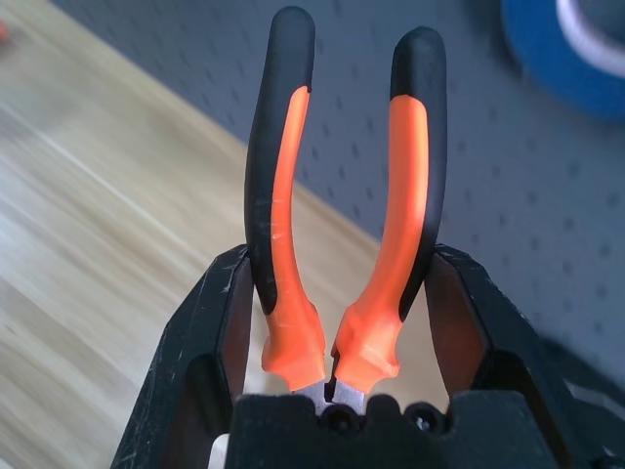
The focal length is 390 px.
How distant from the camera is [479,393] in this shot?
64 mm

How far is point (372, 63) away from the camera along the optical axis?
20.2 centimetres

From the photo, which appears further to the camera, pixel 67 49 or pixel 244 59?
pixel 67 49

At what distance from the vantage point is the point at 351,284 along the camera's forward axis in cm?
27.4

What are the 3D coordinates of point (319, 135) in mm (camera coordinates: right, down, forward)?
(8, -63, 251)

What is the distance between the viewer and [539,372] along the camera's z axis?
72mm

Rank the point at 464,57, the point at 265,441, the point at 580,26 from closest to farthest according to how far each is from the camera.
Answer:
1. the point at 265,441
2. the point at 580,26
3. the point at 464,57

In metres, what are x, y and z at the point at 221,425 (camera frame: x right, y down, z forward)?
(-0.019, 0.042, 0.083)

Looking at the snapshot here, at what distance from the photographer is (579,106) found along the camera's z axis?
0.510 feet

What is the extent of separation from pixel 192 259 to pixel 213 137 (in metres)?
0.110

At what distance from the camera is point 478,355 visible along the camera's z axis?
0.082 meters

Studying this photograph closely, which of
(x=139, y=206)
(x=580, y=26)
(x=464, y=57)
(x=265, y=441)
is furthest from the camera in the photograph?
(x=139, y=206)

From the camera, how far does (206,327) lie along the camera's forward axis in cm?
8.3

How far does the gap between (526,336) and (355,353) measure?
0.158 ft

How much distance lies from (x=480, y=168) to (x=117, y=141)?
0.813 feet

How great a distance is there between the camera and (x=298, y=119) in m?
0.102

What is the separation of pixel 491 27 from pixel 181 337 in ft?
0.565

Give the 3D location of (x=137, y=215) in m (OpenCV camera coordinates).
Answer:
(-0.114, -0.011, 0.256)

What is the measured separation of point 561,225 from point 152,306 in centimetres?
23.3

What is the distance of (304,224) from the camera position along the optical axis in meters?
0.290

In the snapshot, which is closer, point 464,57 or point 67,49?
point 464,57

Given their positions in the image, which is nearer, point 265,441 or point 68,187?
point 265,441

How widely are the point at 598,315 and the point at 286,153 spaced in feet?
0.734
